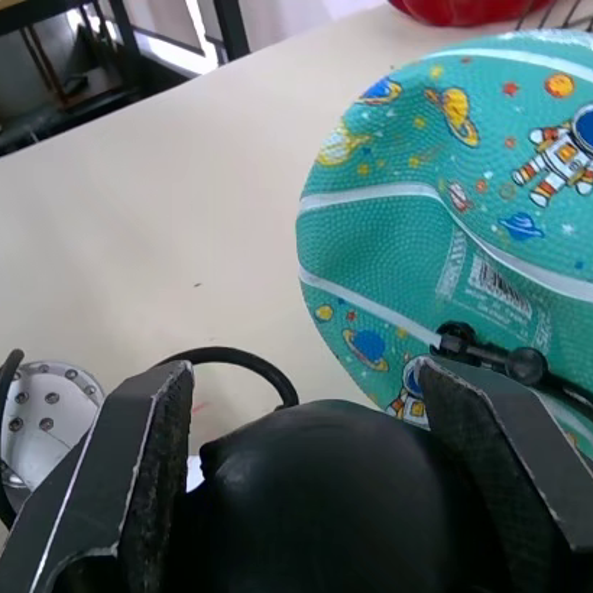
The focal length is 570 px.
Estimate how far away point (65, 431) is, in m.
0.25
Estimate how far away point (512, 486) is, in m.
0.07
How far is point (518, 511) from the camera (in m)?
0.06
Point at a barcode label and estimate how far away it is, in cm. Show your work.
Position in the image: (486, 281)
Edges: (472, 268), (528, 318)
Size in pixels = √((528 - 472)² + (318 - 268)²) = 75 px
True size ≈ 2.9 cm
Depth = focal length × true size / size in pixels = 570 × 2.9 / 75 = 22.0 cm
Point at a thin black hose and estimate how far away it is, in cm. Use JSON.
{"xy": [0, 509], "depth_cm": 22.4}
